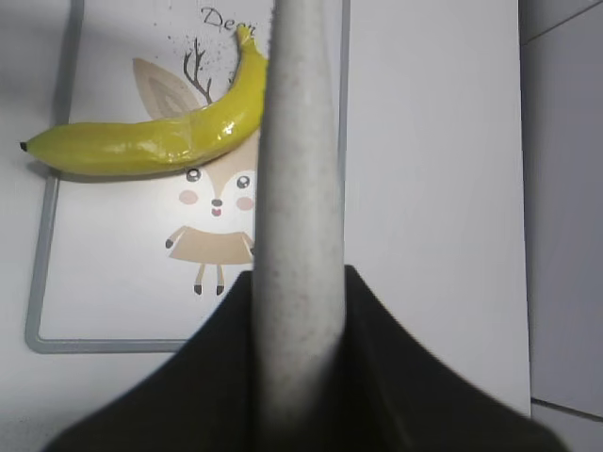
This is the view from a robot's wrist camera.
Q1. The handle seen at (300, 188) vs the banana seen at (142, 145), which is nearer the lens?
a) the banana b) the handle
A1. b

